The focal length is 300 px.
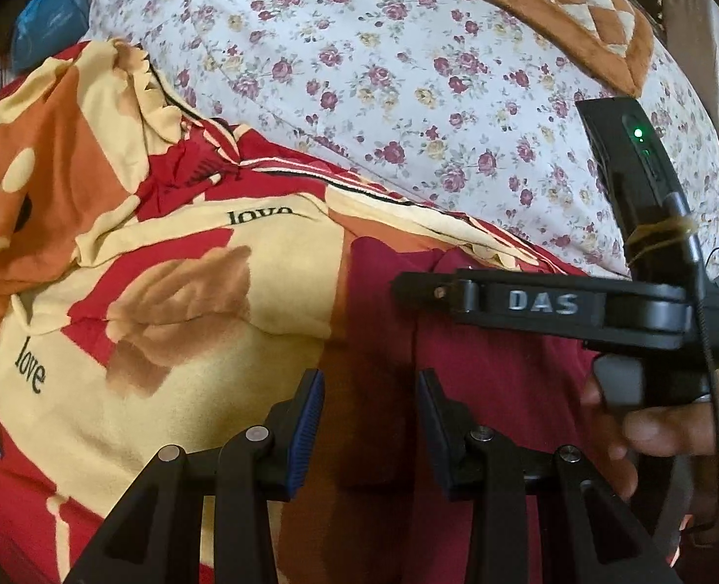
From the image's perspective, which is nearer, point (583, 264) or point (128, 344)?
point (128, 344)

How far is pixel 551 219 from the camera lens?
1.099ft

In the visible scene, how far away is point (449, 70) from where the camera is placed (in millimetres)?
279

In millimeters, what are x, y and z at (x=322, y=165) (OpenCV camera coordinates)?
(-43, -144, 321)

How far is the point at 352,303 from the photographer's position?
0.178 meters

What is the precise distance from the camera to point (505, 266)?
12.38 inches

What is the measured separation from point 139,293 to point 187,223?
77 mm

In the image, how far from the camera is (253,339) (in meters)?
0.152

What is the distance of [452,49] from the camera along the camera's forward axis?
26.8 centimetres

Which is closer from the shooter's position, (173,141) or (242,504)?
(242,504)

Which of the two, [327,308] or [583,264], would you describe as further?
[583,264]

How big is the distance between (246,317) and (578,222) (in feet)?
1.378

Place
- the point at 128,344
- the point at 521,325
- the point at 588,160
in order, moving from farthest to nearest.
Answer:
1. the point at 588,160
2. the point at 128,344
3. the point at 521,325

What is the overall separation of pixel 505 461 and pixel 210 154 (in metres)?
0.342

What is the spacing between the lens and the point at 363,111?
292 mm

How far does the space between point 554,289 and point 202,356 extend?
0.501 ft

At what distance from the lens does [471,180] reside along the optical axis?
0.324 m

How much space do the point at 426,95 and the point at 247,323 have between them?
0.309 meters

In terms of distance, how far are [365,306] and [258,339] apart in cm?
6.2

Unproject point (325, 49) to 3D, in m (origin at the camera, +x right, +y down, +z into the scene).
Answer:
(-0.043, -0.283, 0.267)

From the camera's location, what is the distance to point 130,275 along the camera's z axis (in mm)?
168

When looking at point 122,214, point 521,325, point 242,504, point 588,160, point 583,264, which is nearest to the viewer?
point 242,504

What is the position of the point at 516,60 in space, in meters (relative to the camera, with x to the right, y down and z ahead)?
(0.201, -0.308, 0.268)
